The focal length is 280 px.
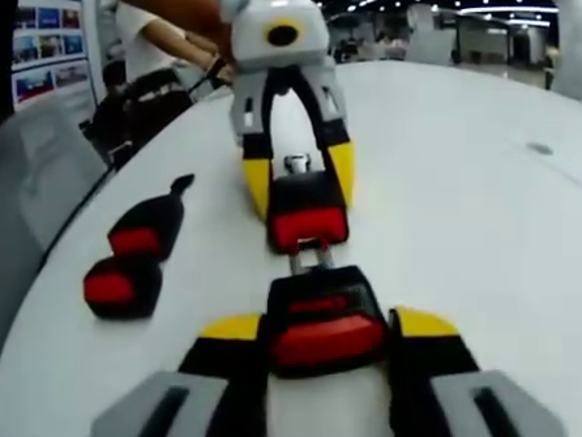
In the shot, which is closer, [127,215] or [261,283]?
[261,283]

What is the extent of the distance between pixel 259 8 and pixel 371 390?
0.225 m

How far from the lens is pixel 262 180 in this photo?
200mm

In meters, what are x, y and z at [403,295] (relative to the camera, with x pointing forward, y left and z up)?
(0.134, -0.059, -0.042)

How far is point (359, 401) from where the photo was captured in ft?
0.309

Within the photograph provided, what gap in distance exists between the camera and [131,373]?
0.115 meters

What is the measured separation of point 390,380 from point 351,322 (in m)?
0.033

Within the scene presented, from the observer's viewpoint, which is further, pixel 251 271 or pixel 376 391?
pixel 251 271

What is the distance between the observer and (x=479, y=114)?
36.5 centimetres

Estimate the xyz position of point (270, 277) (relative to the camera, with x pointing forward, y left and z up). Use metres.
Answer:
(0.165, 0.013, -0.036)

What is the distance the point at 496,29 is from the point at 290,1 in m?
6.178

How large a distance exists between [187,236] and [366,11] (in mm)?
6664

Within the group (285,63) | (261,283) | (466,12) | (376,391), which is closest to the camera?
(376,391)

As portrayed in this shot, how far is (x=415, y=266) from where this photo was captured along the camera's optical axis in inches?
5.83

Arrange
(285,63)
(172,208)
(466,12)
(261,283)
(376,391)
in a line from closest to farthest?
(376,391), (261,283), (285,63), (172,208), (466,12)

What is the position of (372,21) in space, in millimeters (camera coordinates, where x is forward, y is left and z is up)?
(4738, -1725, 4348)

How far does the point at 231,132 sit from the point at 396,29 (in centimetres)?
617.2

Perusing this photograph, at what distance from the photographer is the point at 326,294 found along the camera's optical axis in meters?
0.116

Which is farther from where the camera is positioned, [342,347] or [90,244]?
[90,244]

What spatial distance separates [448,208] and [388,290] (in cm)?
9.3

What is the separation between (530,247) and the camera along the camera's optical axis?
0.428 ft

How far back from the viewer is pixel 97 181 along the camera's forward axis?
36.8cm

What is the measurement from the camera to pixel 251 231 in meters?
0.207
